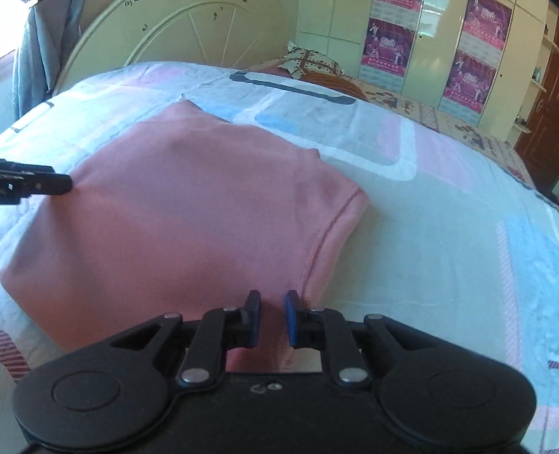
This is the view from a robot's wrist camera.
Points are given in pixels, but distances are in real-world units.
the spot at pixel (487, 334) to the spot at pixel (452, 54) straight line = 227 cm.
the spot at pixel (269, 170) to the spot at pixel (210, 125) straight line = 9 cm.
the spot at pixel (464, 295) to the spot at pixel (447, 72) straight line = 224 cm.
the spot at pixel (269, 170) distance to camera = 20 cm.
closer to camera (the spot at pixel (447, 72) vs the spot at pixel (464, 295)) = The spot at pixel (464, 295).
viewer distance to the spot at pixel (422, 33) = 145 cm.
